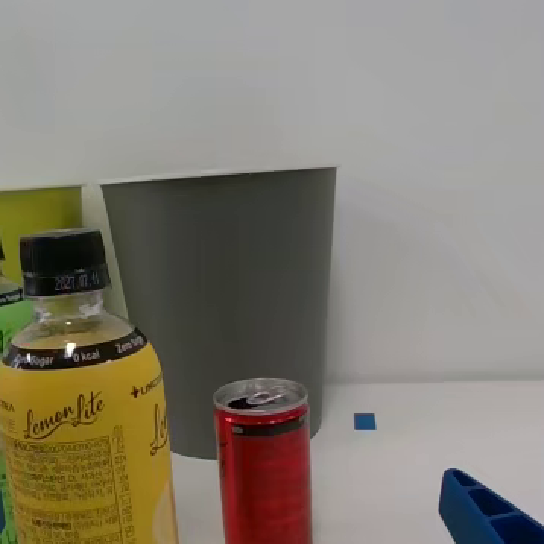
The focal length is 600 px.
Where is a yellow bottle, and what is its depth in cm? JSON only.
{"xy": [93, 508], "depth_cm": 21.0}
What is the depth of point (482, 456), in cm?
46.6
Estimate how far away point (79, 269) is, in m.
0.210
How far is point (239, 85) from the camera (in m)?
0.582
